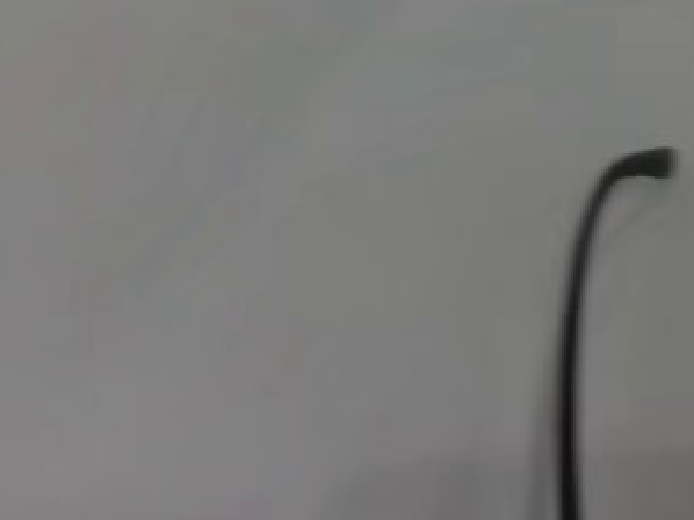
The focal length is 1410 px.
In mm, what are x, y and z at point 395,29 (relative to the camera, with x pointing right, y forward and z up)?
(15, 426, 70)

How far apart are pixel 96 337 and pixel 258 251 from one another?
49mm

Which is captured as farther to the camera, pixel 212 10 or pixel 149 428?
pixel 212 10

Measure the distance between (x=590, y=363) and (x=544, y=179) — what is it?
62mm

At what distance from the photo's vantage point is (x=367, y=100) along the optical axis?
410mm

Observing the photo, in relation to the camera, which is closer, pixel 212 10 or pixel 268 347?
pixel 268 347

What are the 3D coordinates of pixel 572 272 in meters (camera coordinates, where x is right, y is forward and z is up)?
(0.055, 0.345, -0.003)

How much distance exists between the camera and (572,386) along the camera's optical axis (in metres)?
0.325

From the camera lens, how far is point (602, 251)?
34.7 centimetres

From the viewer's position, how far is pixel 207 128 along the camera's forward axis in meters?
0.425

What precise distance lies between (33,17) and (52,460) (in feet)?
0.613

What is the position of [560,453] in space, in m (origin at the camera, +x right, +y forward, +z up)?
(0.048, 0.315, -0.044)

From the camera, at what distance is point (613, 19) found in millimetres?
399

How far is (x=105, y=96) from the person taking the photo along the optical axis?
450mm

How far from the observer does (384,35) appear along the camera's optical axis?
42.7 centimetres

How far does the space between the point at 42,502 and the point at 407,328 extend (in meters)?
0.100

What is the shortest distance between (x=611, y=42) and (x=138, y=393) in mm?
161

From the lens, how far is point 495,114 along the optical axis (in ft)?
1.279

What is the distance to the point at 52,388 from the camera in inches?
14.88

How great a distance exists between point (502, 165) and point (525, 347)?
0.200ft
